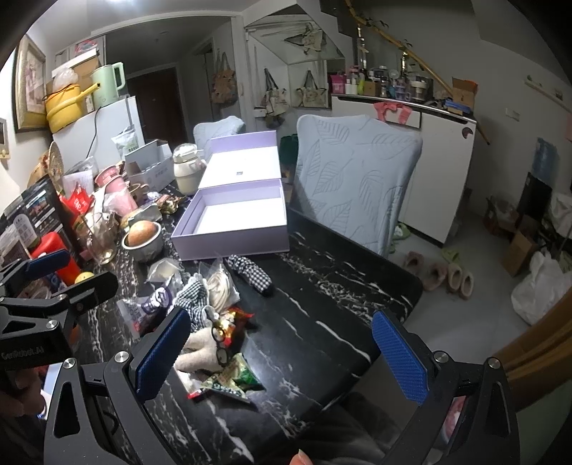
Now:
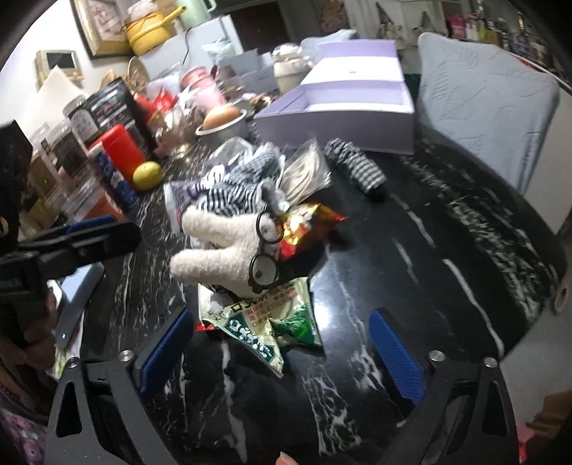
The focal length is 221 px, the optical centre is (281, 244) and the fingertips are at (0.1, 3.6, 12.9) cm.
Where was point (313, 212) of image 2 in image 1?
[234, 317]
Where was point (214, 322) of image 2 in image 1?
[206, 387]
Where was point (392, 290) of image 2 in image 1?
[289, 347]
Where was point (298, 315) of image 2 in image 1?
[244, 372]
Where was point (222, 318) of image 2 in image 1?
[209, 384]
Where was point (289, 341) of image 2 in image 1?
[244, 387]
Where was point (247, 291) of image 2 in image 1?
[218, 368]
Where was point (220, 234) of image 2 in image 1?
[195, 343]
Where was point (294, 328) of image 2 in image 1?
[245, 379]
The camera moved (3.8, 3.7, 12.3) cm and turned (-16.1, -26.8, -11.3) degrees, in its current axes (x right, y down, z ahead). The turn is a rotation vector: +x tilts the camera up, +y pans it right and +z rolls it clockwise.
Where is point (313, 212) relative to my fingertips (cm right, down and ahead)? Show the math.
Same point in image 1: (234, 317)
Lens distortion: too large to triangulate
Estimated depth ≈ 16.3 cm
Right of the camera = (x − centre x) × depth ÷ focal length = (313 − 281) × 16.3 ÷ 221 = 2.4 cm
Down from the camera = (y − centre y) × depth ÷ focal length = (212 − 244) × 16.3 ÷ 221 = -2.4 cm
From the fingertips = (right, down, depth) − fingertips = (2.4, -2.4, 16.3) − (0.1, 3.6, 12.9) = (2.3, -6.0, 3.4) cm
Between the fingers? no
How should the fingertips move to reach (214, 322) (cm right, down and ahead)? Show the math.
Same point in image 1: (206, 387)
Lens distortion: too large to triangulate
Estimated depth ≈ 11.6 cm
Right of the camera ≈ -3.8 cm
Down from the camera ≈ 4.4 cm
From the fingertips = (right, down, depth) − fingertips = (-3.8, 4.4, 11.6) − (0.1, 3.6, 12.9) = (-3.9, 0.8, -1.3) cm
Between the fingers? maybe
